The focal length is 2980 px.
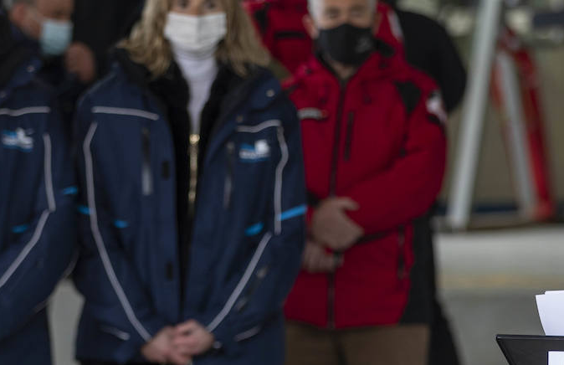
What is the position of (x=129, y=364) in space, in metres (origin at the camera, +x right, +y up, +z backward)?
(-0.37, -0.44, -7.27)

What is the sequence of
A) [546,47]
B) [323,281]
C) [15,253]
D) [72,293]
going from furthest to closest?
[546,47] → [72,293] → [323,281] → [15,253]

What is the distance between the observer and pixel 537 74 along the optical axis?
20.6 m

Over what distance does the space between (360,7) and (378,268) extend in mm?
754

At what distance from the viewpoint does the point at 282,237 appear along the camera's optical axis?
7.40m

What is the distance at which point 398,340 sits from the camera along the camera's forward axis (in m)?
8.43

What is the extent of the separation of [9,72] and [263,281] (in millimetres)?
802

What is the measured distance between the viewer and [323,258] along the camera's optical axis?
8.21 meters

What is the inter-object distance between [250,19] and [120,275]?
4.23 feet

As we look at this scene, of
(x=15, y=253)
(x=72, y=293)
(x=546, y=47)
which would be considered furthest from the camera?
(x=546, y=47)

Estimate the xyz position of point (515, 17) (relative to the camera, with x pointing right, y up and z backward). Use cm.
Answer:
(168, 118, -2130)

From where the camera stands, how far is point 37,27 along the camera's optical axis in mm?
9963

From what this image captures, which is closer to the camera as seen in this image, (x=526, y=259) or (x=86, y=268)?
(x=86, y=268)

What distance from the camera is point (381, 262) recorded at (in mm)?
8373

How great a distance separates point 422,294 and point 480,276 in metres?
6.15

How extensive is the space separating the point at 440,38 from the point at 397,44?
47.6 inches

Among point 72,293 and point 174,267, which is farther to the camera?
point 72,293

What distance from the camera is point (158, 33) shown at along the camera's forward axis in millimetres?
7522

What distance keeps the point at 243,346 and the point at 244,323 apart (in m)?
0.08

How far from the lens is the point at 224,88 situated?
7.54 m

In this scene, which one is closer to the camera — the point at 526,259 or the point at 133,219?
the point at 133,219

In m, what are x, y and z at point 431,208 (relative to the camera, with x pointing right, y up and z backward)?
(0.47, -0.08, -9.43)

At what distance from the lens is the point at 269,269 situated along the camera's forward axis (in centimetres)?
730
